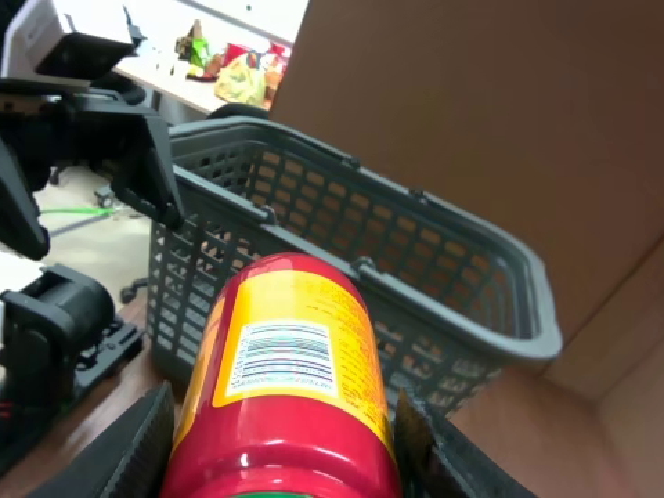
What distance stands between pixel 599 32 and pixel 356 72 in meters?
0.362

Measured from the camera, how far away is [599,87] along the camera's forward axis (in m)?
0.714

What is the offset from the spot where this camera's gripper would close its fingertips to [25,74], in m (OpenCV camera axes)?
(-0.160, -0.132, 0.136)

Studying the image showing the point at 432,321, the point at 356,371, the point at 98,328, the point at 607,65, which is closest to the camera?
the point at 356,371

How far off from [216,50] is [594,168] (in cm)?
177.1

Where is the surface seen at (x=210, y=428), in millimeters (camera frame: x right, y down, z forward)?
(-22, 32, 78)

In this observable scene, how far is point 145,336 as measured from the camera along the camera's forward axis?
56.2 cm

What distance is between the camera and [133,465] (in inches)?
2.45

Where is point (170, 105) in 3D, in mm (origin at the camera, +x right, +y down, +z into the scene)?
(-708, -630, 1903)

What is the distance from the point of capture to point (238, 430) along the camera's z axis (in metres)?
0.075

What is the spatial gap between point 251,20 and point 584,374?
1920 mm

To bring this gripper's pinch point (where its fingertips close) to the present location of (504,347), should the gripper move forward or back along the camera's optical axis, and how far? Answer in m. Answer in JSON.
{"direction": "forward", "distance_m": 0.254}

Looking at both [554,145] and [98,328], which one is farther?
[554,145]

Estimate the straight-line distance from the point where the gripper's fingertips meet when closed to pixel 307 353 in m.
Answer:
0.013

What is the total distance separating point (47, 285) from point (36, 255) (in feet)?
0.639

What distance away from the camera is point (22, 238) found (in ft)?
0.678

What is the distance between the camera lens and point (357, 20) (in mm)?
764

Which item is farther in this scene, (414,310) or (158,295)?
(158,295)

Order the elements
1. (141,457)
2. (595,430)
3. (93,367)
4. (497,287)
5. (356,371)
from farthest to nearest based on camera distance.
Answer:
(595,430)
(497,287)
(93,367)
(356,371)
(141,457)

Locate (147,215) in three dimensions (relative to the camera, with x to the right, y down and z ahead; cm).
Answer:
(-12.9, -2.4, 30.2)

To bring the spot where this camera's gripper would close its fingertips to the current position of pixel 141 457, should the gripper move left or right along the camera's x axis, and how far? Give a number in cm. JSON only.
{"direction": "left", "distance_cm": 1.9}

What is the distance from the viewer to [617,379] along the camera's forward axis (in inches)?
33.90

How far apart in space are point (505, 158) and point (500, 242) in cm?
27.4

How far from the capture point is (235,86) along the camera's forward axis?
192.9 centimetres

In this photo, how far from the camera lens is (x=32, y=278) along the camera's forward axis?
36.5cm

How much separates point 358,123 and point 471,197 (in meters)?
0.237
